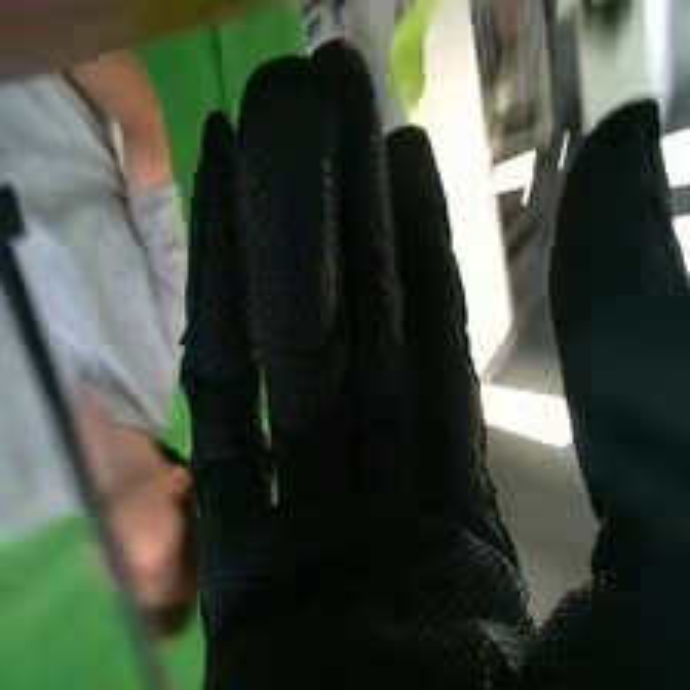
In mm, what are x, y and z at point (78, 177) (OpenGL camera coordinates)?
(-504, 174, -644)

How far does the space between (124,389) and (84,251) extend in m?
0.164

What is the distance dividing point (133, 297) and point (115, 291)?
3.2cm

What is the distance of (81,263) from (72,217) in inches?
1.91

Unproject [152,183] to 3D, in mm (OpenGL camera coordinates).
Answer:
(-407, 186, -718)

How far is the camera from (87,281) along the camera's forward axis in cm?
64.1

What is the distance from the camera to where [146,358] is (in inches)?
27.96

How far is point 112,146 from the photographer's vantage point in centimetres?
69.9

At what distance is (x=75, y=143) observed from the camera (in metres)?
0.641

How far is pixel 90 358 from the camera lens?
0.659 meters

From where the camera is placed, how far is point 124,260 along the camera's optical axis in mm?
680

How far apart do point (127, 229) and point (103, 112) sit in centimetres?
13.8

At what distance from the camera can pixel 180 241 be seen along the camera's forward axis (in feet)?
2.481

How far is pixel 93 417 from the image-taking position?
26.35 inches

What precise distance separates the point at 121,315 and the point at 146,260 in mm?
79

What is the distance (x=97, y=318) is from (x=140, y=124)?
0.238 meters

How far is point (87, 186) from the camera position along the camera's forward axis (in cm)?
65.2

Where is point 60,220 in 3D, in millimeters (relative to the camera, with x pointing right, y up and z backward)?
(-516, 123, -617)
